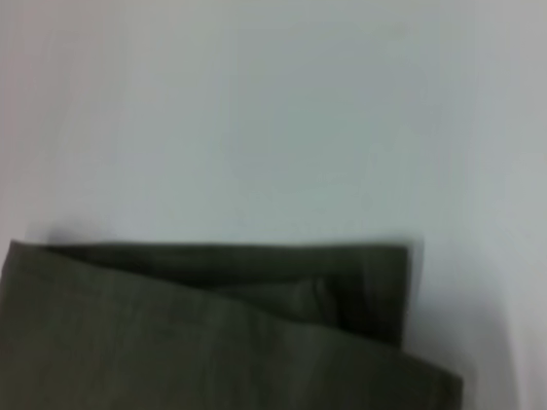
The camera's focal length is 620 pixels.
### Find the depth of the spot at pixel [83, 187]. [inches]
~13.9 inches

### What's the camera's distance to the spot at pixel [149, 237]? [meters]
~0.318 meters

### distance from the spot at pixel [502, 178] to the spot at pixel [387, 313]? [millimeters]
~65 millimeters

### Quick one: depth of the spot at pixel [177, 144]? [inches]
~12.6 inches

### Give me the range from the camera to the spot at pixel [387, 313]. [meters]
~0.234 meters

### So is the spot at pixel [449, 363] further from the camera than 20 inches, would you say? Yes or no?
No

